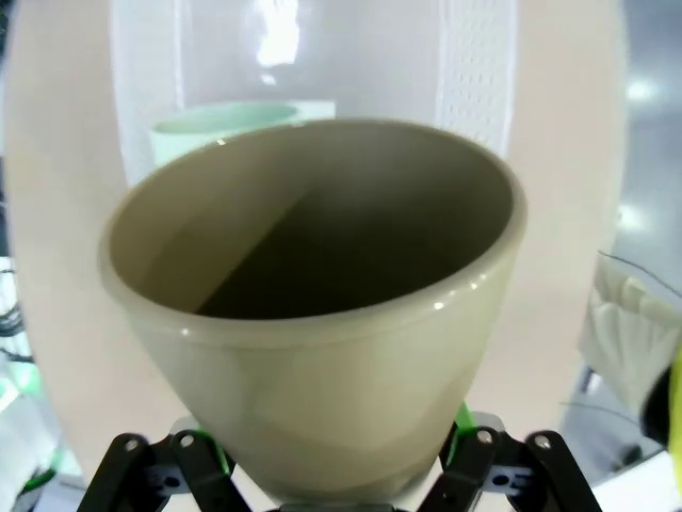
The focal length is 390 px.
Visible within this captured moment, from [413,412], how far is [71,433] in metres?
0.438

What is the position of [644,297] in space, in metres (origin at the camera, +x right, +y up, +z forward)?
(0.719, -0.065, 0.718)

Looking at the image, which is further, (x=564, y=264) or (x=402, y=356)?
(x=564, y=264)

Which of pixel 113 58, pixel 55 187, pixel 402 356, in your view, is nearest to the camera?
pixel 402 356

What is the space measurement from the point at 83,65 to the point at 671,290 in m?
2.352

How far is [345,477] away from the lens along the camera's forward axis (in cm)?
8.3

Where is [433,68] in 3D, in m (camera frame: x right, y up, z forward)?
(0.073, 0.160, 0.274)

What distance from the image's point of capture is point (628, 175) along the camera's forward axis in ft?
4.283

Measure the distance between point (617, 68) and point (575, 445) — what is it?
7.069 feet

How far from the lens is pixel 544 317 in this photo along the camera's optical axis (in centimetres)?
36.5

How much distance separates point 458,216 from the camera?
10.4cm

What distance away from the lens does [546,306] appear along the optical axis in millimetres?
360

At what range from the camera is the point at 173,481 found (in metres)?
0.096

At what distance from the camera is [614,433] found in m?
1.812

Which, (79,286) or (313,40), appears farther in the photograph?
(79,286)

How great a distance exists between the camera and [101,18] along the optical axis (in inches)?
8.71

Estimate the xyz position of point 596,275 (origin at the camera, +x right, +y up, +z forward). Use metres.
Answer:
(0.280, -0.007, 0.362)

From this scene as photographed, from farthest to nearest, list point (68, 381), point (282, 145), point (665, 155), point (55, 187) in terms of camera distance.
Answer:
point (665, 155) > point (68, 381) > point (55, 187) > point (282, 145)

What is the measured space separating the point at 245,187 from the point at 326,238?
0.033 metres

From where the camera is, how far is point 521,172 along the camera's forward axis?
31.0 centimetres

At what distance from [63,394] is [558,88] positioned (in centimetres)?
57.5

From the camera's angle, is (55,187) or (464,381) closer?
(464,381)

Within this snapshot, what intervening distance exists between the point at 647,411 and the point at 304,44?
2.750 ft
